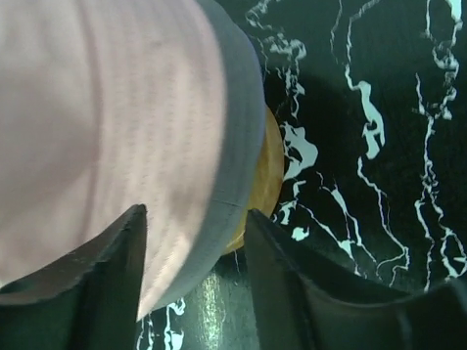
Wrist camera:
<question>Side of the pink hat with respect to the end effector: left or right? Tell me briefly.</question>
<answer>Easy: left.</answer>
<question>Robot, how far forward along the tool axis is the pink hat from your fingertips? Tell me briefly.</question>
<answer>Estimated 37 mm.</answer>
